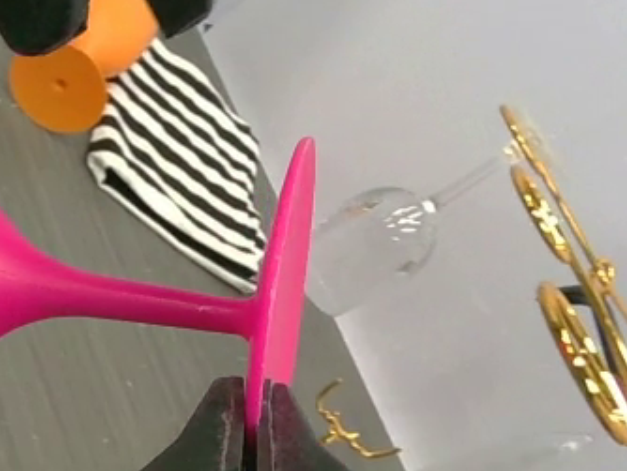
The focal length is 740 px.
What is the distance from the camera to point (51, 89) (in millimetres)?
555

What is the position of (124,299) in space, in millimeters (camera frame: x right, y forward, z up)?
(-37, 143, -13)

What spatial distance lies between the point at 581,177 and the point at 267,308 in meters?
0.67

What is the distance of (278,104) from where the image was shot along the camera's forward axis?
917 millimetres

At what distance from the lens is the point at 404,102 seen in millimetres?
840

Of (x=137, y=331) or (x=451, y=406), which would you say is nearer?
(x=137, y=331)

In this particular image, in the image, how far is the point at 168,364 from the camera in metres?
0.54

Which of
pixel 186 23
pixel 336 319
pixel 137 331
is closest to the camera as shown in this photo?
pixel 186 23

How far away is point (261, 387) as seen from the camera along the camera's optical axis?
0.13 m

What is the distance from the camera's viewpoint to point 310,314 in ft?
2.55

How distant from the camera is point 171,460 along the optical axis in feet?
0.31

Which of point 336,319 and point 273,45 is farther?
point 273,45

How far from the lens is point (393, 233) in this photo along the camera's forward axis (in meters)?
0.49

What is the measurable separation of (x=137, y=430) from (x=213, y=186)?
0.32m

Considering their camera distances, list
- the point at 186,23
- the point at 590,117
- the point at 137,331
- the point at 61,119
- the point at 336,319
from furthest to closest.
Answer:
the point at 336,319
the point at 590,117
the point at 61,119
the point at 137,331
the point at 186,23

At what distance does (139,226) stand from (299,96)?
358mm

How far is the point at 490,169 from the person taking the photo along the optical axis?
786 millimetres

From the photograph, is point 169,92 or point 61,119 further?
point 169,92

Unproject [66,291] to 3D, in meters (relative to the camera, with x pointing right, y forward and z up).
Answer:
(-0.049, 0.143, -0.011)

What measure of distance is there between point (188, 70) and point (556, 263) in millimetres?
441

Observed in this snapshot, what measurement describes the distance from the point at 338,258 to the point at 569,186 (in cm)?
34.7

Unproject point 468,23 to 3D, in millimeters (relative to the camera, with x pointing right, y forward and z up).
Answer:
(162, 815, 222)

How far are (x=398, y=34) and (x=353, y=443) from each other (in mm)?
452
